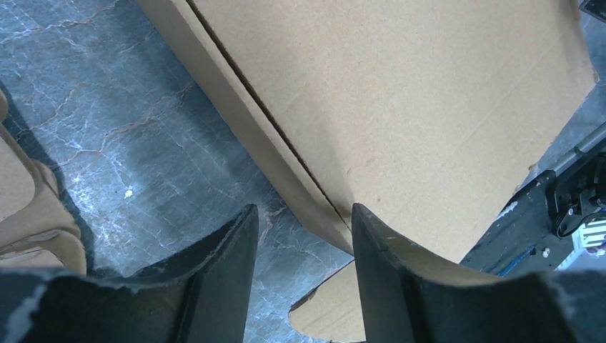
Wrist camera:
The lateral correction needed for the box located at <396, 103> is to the right.
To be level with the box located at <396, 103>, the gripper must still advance 0.048 m.
